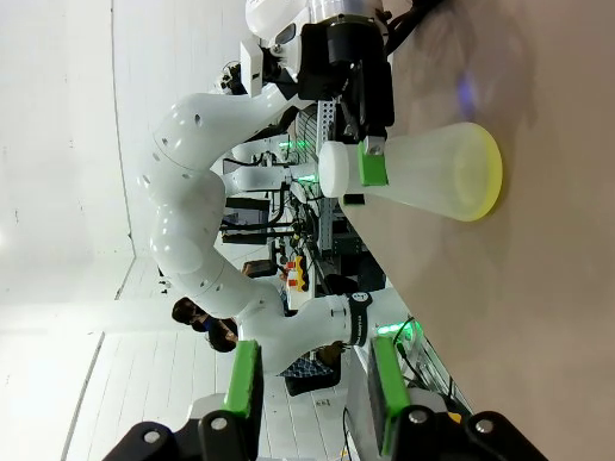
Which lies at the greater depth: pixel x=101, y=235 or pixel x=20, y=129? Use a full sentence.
Comparing pixel x=101, y=235 with pixel x=20, y=129, the object at greater depth is pixel x=101, y=235.
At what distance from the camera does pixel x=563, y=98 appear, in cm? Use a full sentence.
Pixel x=563, y=98 lies at roughly 30.0 cm from the camera.
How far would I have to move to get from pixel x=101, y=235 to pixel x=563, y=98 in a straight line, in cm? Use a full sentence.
A string stretched from pixel x=101, y=235 to pixel x=563, y=98 would measure 460.4 cm.
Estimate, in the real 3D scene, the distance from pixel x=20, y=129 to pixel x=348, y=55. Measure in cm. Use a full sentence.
The vector from pixel x=20, y=129 to pixel x=348, y=55 has a length of 440.0 cm.
